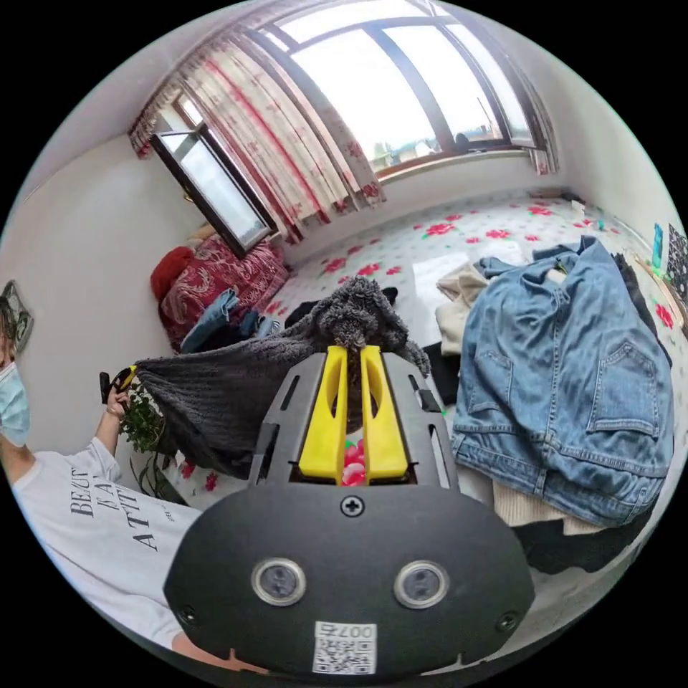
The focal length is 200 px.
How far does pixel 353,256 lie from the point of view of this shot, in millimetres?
1285 mm

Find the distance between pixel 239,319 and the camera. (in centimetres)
84.6 cm

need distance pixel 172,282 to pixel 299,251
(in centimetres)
109.7 cm

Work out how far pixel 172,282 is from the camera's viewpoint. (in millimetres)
1060 mm

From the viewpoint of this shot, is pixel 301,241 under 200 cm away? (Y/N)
Y

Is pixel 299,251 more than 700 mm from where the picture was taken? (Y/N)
Y

